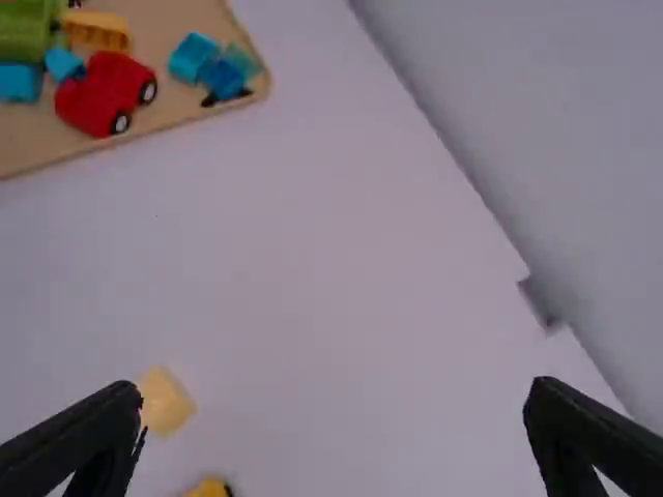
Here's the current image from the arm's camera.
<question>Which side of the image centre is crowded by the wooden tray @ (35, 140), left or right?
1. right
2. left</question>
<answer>2</answer>
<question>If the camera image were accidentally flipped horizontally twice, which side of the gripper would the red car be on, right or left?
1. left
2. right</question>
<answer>1</answer>
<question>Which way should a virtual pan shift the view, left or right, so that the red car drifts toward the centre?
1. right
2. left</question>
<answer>2</answer>
